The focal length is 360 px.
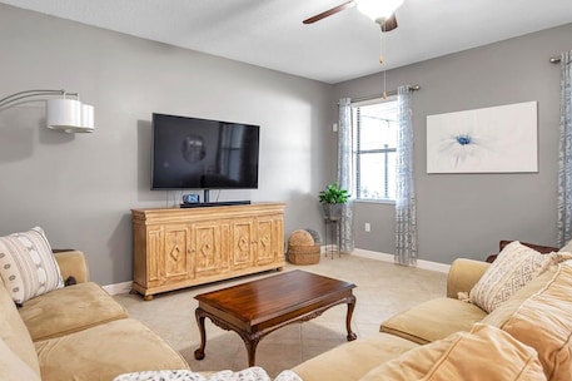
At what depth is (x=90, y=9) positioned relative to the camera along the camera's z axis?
9.59 feet

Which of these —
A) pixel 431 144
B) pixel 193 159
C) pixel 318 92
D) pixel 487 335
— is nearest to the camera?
pixel 487 335

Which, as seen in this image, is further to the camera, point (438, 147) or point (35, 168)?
point (438, 147)

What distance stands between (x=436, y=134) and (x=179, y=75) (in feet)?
10.4

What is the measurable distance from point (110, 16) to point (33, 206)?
72.7 inches

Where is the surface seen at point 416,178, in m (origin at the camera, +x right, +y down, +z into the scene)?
(1.66, -0.16, 4.72)

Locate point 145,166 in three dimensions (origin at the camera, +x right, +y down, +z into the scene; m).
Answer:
(-1.51, -0.26, 3.71)

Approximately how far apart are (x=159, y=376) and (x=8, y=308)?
70 cm

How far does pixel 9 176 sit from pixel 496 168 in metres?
4.81

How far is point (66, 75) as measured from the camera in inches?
124

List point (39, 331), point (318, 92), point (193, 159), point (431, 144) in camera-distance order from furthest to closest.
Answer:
point (318, 92)
point (431, 144)
point (193, 159)
point (39, 331)

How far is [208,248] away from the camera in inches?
149

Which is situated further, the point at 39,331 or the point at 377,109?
the point at 377,109

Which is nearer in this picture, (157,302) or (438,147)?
(157,302)

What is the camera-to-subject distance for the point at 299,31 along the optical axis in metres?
3.56

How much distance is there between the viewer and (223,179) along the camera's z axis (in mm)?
4186

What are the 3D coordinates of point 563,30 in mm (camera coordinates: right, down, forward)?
(2676, -1554, 3605)

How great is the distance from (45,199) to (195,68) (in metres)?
2.12

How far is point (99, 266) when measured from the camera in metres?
3.40

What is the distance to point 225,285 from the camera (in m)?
3.94

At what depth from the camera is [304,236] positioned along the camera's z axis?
4.91 metres

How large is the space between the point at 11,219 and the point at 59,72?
1.39 metres

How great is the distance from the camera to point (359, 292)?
3.68m
